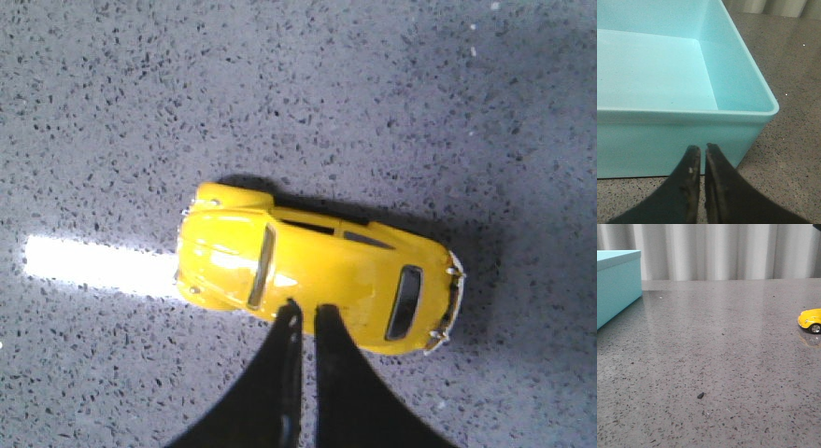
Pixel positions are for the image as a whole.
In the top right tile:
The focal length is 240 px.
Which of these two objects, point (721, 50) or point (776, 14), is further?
point (776, 14)

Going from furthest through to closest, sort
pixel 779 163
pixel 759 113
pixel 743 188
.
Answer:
pixel 779 163 → pixel 759 113 → pixel 743 188

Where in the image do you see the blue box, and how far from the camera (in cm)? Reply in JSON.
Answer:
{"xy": [643, 140], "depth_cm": 19.6}

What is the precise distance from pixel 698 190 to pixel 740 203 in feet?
0.07

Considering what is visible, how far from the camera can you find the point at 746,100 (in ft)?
0.83

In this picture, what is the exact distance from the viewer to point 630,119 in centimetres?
17.5

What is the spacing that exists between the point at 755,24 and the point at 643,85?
364 mm

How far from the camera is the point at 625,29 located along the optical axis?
0.42 meters

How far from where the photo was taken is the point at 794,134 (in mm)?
337

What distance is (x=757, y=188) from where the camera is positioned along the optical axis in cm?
26.4

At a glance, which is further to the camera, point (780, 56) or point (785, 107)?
point (780, 56)

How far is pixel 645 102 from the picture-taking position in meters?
0.32

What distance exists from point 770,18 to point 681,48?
0.32 metres

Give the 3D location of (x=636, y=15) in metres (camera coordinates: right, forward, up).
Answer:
(-0.122, 0.407, 0.163)

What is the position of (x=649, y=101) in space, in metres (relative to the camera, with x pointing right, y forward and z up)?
(-0.078, 0.318, 0.014)

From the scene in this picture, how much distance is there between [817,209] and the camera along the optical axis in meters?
0.26

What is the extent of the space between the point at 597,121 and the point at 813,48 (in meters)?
0.52
